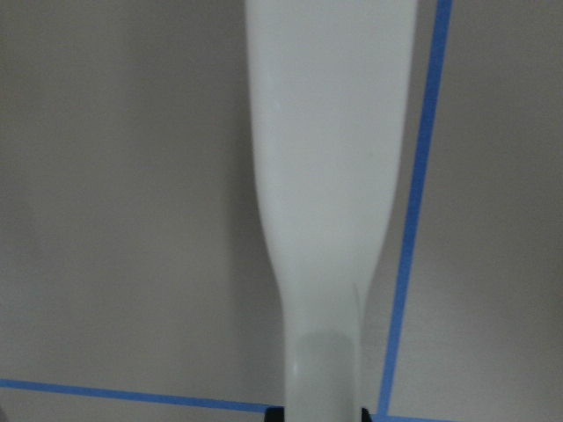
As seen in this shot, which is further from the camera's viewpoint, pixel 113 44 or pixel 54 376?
pixel 54 376

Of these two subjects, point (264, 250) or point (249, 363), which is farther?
point (249, 363)

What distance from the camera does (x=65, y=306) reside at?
37.7 cm

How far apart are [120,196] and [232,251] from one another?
0.104 meters

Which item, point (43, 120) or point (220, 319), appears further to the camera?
point (220, 319)

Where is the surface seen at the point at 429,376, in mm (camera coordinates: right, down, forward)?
(132, 150, 365)

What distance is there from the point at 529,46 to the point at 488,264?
0.541 ft

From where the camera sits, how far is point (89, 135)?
32.5 cm

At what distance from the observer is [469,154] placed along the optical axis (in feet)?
0.999

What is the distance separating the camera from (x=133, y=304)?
0.370 m

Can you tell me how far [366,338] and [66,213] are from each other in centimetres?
28.2

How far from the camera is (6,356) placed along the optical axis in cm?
40.1

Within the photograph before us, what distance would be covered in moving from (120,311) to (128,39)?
0.234 meters

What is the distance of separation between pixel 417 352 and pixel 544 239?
0.460 feet

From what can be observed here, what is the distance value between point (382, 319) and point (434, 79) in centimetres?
20.0

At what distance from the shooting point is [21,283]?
0.374 m

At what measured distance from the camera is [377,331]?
35.7 centimetres

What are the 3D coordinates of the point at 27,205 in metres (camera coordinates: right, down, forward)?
(-0.219, -0.004, 0.348)

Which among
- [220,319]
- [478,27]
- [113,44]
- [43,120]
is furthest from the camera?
[220,319]

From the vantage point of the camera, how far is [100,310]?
0.375 metres

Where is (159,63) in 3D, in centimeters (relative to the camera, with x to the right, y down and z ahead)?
(-9.2, -10.9, 30.4)

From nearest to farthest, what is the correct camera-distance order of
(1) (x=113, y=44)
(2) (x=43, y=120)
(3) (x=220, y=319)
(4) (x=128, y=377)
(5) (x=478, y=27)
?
(5) (x=478, y=27)
(1) (x=113, y=44)
(2) (x=43, y=120)
(3) (x=220, y=319)
(4) (x=128, y=377)

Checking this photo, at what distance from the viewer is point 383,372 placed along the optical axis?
369mm
